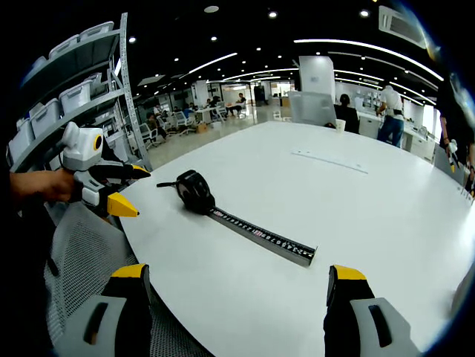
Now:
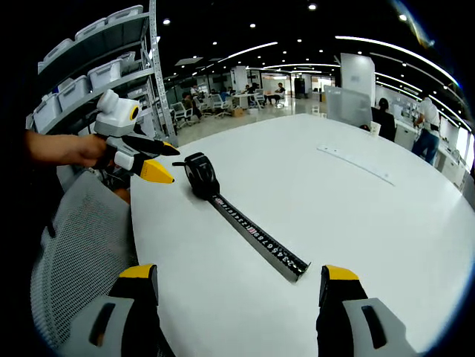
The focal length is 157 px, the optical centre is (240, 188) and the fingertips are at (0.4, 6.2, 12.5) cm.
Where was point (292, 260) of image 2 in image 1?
[301, 249]
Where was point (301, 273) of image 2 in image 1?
[312, 257]
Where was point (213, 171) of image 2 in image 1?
[207, 186]
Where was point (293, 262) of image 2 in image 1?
[302, 250]
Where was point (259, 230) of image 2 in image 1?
[264, 232]
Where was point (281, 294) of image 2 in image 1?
[291, 282]
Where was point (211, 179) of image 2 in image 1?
[207, 194]
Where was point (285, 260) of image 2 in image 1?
[295, 250]
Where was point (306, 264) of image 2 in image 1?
[314, 248]
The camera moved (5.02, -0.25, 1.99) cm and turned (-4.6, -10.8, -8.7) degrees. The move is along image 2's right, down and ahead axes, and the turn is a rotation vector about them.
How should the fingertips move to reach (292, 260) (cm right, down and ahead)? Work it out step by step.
Match in image 1: (301, 249)
Lens distortion: large, but it has little effect on this depth
With the camera's turn undone = (301, 249) rotated by (4.6, 10.8, 8.7) degrees = (325, 251)
Shift in x = 325 − 292 = 33 px
Pixels from centre = 325 − 240 = 85 px
Depth = (focal length × move right − pixels from centre × move ahead) / shift = (157 × 5.02 − 85 × 1.99) / 33 = (788.14 − 169.15) / 33 = 618.99 / 33 = 18.8 cm
Right of the camera ≈ 7.1 cm
Down from the camera ≈ 9.6 cm
From the fingertips = (right, down, depth) − fingertips = (7.1, 9.6, 18.8) − (0.4, 6.2, 12.5) = (6.7, 3.4, 6.3) cm
Between the fingers? no
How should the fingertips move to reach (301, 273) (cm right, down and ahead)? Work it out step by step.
Match in image 1: (312, 257)
Lens distortion: large, but it has little effect on this depth
With the camera's turn undone = (312, 257) rotated by (4.6, 10.8, 8.7) degrees = (336, 262)
Shift in x = 336 − 301 = 35 px
Pixels from centre = 336 − 240 = 96 px
Depth = (focal length × move right − pixels from centre × move ahead) / shift = (157 × 5.02 − 96 × 1.99) / 35 = (788.14 − 191.04) / 35 = 597.1 / 35 = 17.1 cm
Right of the camera ≈ 7.9 cm
Down from the camera ≈ 10.8 cm
From the fingertips = (right, down, depth) − fingertips = (7.9, 10.8, 17.1) − (0.4, 6.2, 12.5) = (7.5, 4.6, 4.6) cm
Between the fingers? no
